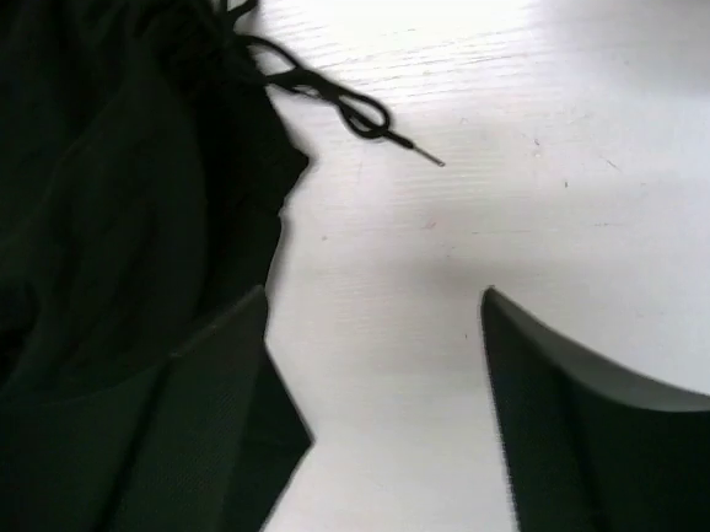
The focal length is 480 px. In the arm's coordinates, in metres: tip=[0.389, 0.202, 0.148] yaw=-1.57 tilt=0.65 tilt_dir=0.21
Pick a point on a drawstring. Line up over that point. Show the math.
Drawstring: pixel (304, 82)
Spot straight below the gripper: (417, 217)
Offset right in the picture ≈ -0.061 m
Offset up in the picture ≈ 0.073 m
Picture right, in the arm's axes = (cos(yaw), sin(yaw)) = (cos(-1.57), sin(-1.57)) = (0.001, -1.000)
Picture up, in the arm's axes = (-sin(yaw), cos(yaw)) = (1.000, 0.001)
Move = offset right × picture right + offset up × picture up = -0.061 × (0.001, -1.000) + 0.073 × (1.000, 0.001) = (0.073, 0.061) m
Goal = tip + move = (0.389, 0.202) + (0.073, 0.061) = (0.462, 0.263) m
Length of the move = √(0.073² + 0.061²) = 0.095 m
Lined up before the move (within 0.02 m)? 0.095 ≥ 0.02, so no
